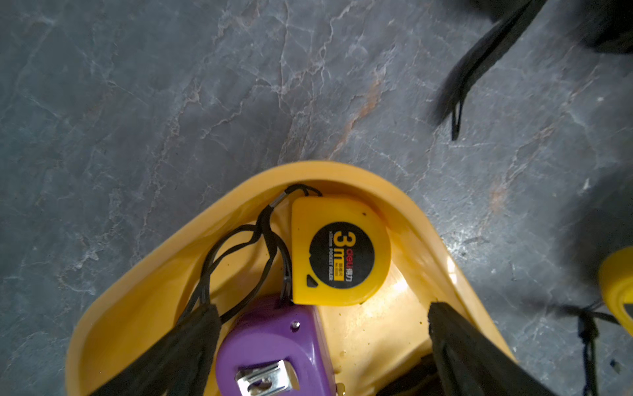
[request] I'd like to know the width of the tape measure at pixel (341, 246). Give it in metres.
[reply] 0.053
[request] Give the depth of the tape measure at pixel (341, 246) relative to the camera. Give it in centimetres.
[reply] 12.0
